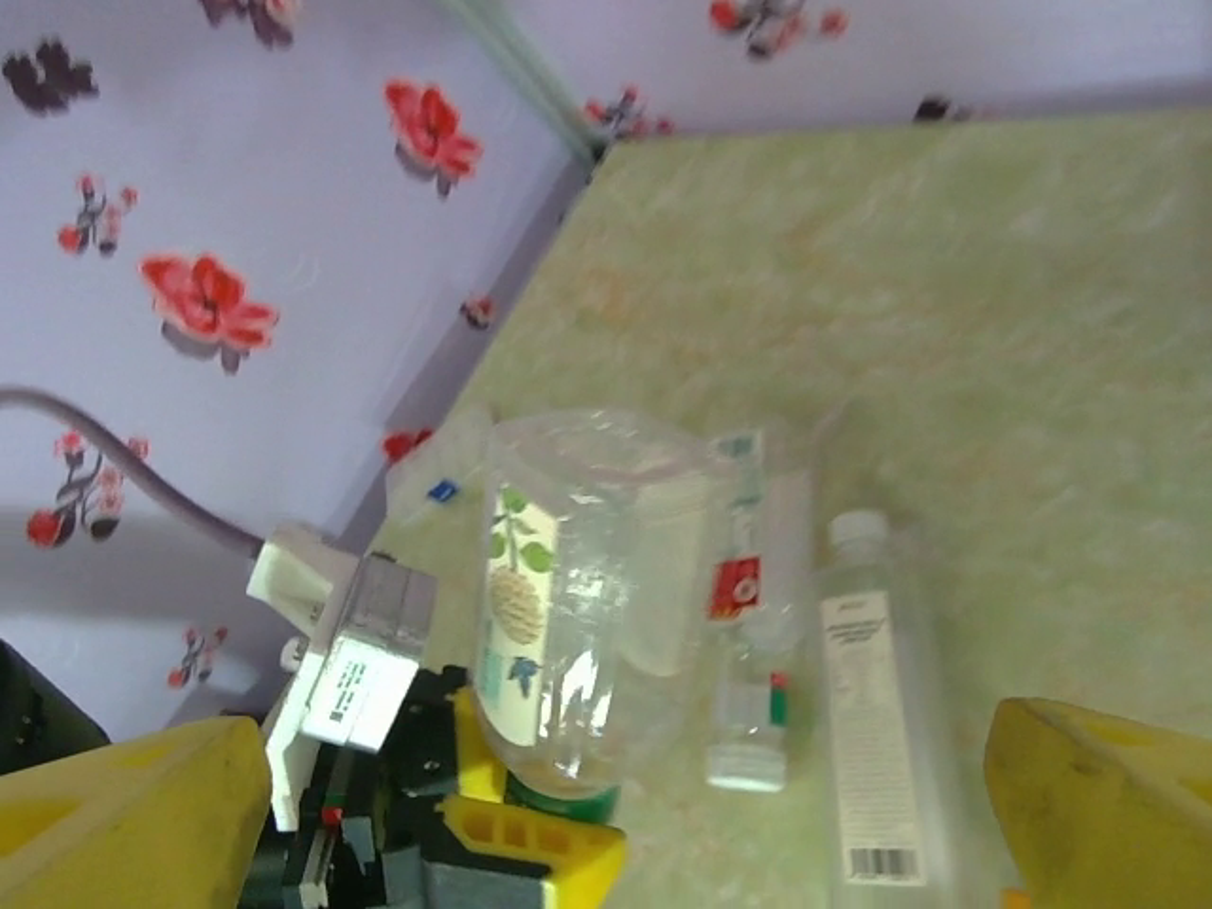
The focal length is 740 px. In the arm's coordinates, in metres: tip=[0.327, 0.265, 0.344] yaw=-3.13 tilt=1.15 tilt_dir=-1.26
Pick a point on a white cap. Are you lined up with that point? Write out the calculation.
White cap: at (864, 525)
Going straight down, the gripper lands at: (1059, 906)
Error right in the image: about -0.030 m
Error up in the image: about 0.175 m
Image right, in the arm's axes = (cos(yaw), sin(yaw)) = (cos(-3.13), sin(-3.13)) = (-1.000, -0.012)
Image up, in the arm's axes = (-sin(yaw), cos(yaw)) = (0.012, -1.000)
Move = error right * image right + error up * image up = -0.030 * (-1.000, -0.012) + 0.175 * (0.012, -1.000) = (0.032, -0.175) m
Goal = tip + move = (0.327, 0.265) + (0.032, -0.175) = (0.359, 0.090) m
Distance to move = sqrt(0.032^2 + (-0.175)^2) = 0.178 m
Lined up (within 0.02 m)? 0.178 >= 0.02, so no
